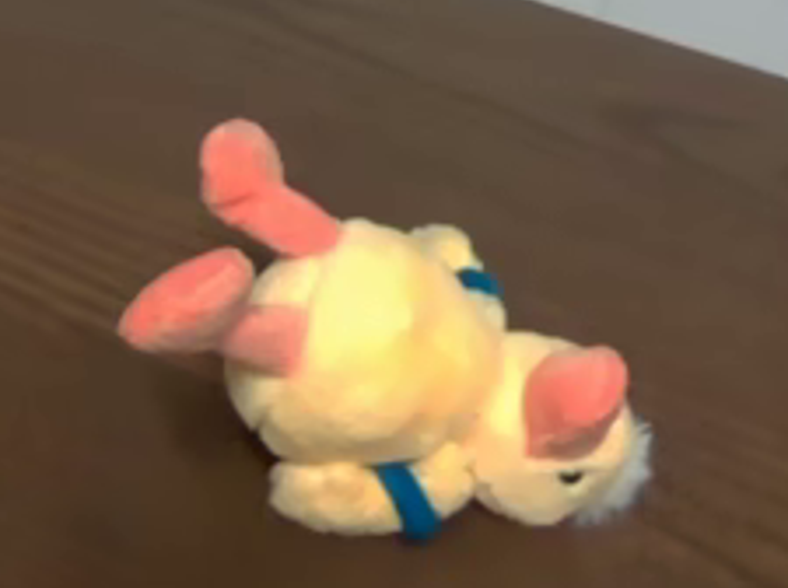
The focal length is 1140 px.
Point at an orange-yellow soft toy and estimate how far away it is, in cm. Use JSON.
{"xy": [422, 411], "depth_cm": 27.9}
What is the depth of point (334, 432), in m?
0.277
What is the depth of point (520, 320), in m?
0.390
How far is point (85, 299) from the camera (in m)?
0.359
